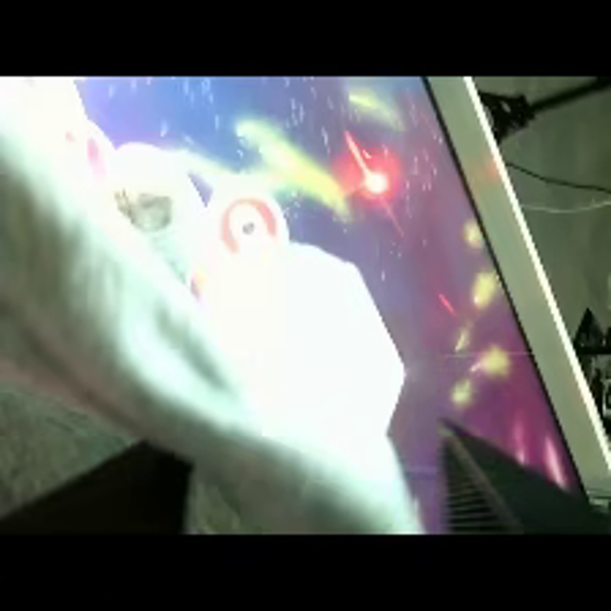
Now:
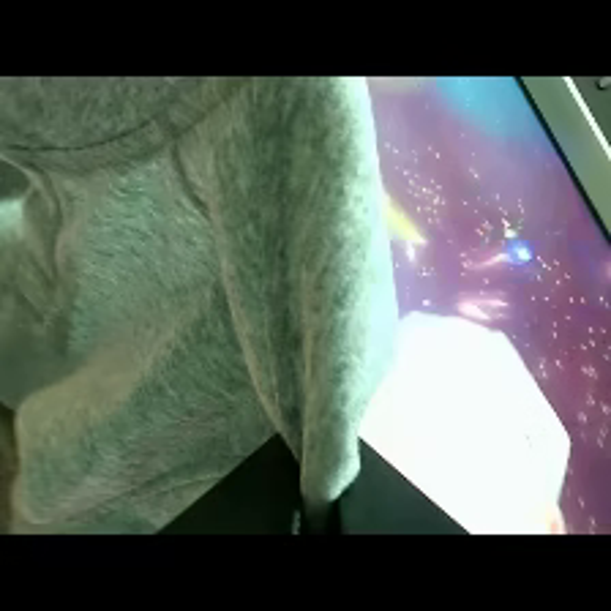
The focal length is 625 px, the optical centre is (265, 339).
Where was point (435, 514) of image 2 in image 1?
on the gripper
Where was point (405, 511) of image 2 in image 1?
on the gripper
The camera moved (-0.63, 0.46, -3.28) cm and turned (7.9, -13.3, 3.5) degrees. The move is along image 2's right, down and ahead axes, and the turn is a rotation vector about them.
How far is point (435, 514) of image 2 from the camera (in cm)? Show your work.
Match in image 1: it moves with the camera, so can't triangulate
Estimated depth ≈ 11.1 cm
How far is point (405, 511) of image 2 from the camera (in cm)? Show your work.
Match in image 1: it moves with the camera, so can't triangulate
Estimated depth ≈ 11.1 cm
